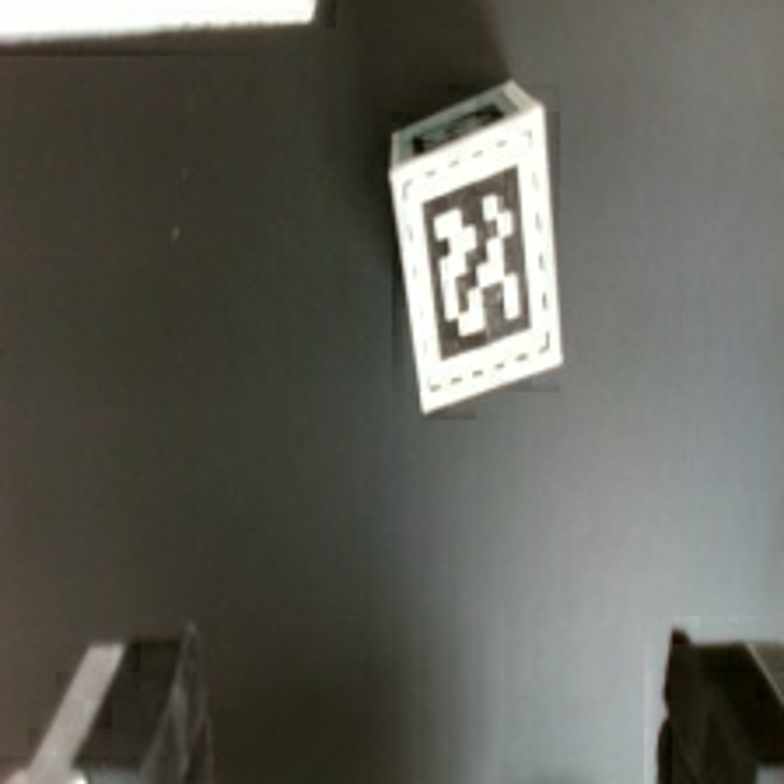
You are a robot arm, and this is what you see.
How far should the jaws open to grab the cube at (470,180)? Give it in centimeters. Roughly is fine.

My estimate is 3 cm.

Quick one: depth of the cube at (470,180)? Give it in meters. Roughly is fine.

About 0.11 m.

